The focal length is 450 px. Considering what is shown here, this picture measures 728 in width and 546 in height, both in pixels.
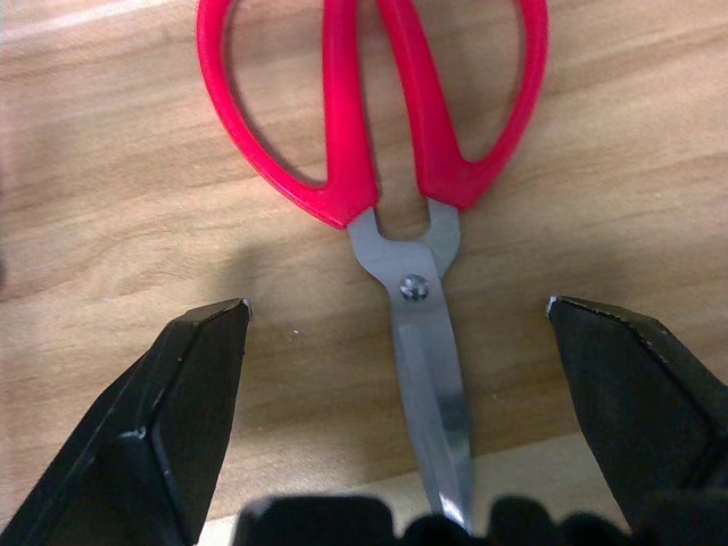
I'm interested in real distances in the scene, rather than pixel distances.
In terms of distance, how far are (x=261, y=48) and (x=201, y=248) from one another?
5.8 centimetres

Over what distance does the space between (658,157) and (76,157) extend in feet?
0.50

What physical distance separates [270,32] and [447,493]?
0.410 feet

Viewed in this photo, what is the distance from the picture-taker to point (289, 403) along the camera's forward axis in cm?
10.6

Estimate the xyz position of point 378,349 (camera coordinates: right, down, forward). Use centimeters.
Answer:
(0.3, 1.8, 10.7)

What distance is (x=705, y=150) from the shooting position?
0.363 ft

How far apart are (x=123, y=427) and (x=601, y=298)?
0.10 metres

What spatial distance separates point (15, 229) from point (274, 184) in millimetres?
72

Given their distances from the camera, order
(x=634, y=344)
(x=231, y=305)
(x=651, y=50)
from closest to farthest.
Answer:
(x=634, y=344) → (x=231, y=305) → (x=651, y=50)

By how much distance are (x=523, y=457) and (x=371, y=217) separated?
0.07m

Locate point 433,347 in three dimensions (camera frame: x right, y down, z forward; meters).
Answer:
(0.016, 0.016, 0.101)

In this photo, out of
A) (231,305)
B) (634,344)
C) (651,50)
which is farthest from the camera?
(651,50)

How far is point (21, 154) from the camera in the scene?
0.399 feet

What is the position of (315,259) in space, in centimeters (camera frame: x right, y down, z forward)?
(-1.2, -0.4, 11.2)

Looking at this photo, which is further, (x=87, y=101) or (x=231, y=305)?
(x=87, y=101)

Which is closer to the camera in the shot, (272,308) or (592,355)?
(592,355)

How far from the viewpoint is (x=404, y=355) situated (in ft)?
0.33

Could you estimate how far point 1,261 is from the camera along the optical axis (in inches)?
4.58

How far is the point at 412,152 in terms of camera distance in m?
0.11

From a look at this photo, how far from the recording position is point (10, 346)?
0.11 meters

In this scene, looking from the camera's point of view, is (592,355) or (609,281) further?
(609,281)

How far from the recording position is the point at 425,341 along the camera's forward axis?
102 mm

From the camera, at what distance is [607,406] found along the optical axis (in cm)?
8.1
